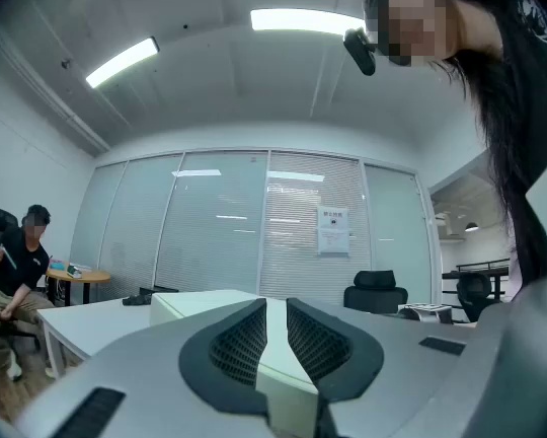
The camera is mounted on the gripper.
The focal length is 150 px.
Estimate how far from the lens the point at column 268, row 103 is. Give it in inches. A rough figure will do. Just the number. 73
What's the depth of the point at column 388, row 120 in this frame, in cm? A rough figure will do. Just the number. 184
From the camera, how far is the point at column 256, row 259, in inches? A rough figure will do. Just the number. 52
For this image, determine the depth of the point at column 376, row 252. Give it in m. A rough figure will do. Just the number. 1.32
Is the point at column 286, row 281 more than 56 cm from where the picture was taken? Yes.
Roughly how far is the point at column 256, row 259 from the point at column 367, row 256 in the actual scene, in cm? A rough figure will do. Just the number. 105
